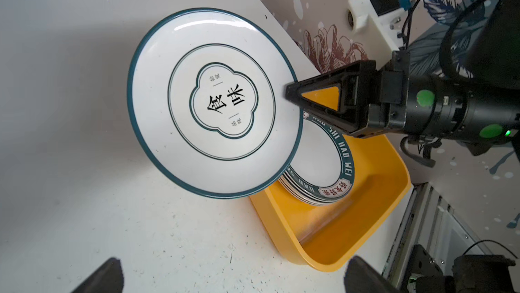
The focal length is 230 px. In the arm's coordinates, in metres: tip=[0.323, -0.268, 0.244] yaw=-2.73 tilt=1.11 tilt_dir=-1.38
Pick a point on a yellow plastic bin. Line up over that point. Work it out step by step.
Yellow plastic bin: pixel (318, 236)
Where the gripper would land: (149, 292)
Gap right in the picture ≈ 0.259 m
Gap up in the picture ≈ 0.076 m
Picture right, in the arm's axes = (cos(yaw), sin(yaw)) = (cos(-2.73), sin(-2.73)) = (-0.916, -0.400)
Picture up, in the arm's axes = (-sin(yaw), cos(yaw)) = (0.400, -0.916)
Move = gap right × picture right + gap up × picture up = 0.259 × (-0.916, -0.400) + 0.076 × (0.400, -0.916) = (-0.207, -0.173) m
Target = tip + move = (0.323, -0.268) + (-0.207, -0.173) = (0.116, -0.441) m
Length of the move = √((-0.207)² + (-0.173)²) = 0.270 m
Lined up before moving (within 0.02 m)? 0.270 ≥ 0.02, so no
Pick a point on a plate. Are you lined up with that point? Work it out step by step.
Plate: pixel (217, 125)
Where the gripper would land: (149, 292)
Gap right in the picture ≈ 0.020 m
Gap up in the picture ≈ 0.126 m
Picture right, in the arm's axes = (cos(yaw), sin(yaw)) = (cos(-2.73), sin(-2.73)) = (-0.916, -0.400)
Picture up, in the arm's axes = (-sin(yaw), cos(yaw)) = (0.400, -0.916)
Move = gap right × picture right + gap up × picture up = 0.020 × (-0.916, -0.400) + 0.126 × (0.400, -0.916) = (0.032, -0.123) m
Target = tip + move = (0.323, -0.268) + (0.032, -0.123) = (0.355, -0.391) m
Length of the move = √(0.032² + (-0.123)²) = 0.127 m
Lined up (within 0.02 m)? 0.127 ≥ 0.02, so no
